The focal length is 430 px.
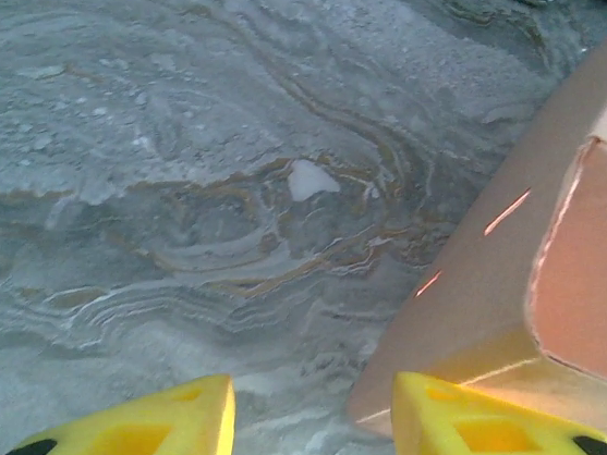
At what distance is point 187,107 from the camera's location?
0.554 feet

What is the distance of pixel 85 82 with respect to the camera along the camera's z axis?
6.25 inches

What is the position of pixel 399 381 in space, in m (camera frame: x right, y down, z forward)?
(0.019, 0.031, 0.084)

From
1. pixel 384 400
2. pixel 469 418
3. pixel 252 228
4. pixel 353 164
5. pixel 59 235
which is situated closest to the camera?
pixel 469 418

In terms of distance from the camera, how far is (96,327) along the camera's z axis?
0.425ft

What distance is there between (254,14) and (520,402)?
0.188 metres

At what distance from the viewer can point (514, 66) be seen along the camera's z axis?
25.1 cm

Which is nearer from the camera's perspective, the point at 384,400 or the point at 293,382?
the point at 384,400

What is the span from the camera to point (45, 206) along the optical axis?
13.8 centimetres

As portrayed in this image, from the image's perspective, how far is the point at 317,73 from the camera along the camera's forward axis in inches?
7.79

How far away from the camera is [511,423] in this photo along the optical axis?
0.068m

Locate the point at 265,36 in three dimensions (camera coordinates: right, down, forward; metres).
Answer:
(-0.017, -0.087, 0.196)

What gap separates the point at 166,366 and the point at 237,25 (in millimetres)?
148

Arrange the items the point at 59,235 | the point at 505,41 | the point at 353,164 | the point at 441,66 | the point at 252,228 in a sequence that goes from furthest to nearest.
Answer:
1. the point at 505,41
2. the point at 441,66
3. the point at 353,164
4. the point at 252,228
5. the point at 59,235

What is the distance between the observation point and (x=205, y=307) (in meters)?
0.142

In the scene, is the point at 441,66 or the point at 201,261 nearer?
the point at 201,261

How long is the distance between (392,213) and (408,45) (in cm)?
10.3

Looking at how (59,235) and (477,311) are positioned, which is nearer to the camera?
(477,311)

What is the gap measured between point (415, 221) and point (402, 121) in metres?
0.052

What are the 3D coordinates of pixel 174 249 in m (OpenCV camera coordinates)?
(-0.044, 0.008, 0.146)

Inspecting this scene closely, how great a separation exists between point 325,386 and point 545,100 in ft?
0.695

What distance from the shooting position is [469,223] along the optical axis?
0.167 meters

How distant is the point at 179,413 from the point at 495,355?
5.5 cm
